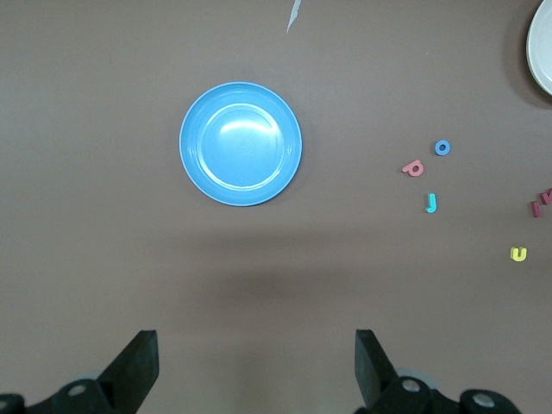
[INFO] the round sky-blue plate seen at (241,143) distance to camera: 56 centimetres
[INFO] pixel (321,279) observed depth: 60 centimetres
[INFO] depth to pixel (381,222): 58 centimetres
